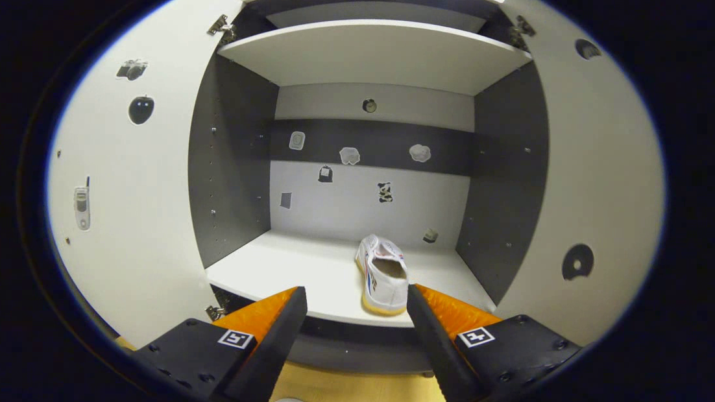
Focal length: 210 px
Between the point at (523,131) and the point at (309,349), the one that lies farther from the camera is the point at (309,349).
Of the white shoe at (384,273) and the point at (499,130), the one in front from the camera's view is the white shoe at (384,273).
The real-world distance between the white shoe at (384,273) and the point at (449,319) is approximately 0.17 m.
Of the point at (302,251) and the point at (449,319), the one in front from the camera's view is the point at (449,319).
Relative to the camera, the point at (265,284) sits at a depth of 0.28 m.
